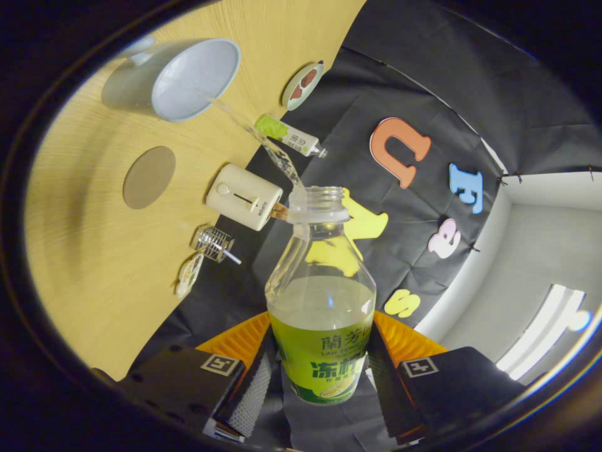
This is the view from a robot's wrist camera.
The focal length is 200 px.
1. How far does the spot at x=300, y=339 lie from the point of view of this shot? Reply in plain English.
It's roughly 8.6 cm from the lens.
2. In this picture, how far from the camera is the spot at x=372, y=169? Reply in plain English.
I'd say 77.0 cm.
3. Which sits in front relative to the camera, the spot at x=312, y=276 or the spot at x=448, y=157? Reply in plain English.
The spot at x=312, y=276 is closer.
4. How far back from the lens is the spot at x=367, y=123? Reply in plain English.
The depth is 70.1 cm.
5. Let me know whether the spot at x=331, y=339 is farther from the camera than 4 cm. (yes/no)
Yes
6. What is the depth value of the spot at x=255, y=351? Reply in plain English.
I'd say 8.4 cm.
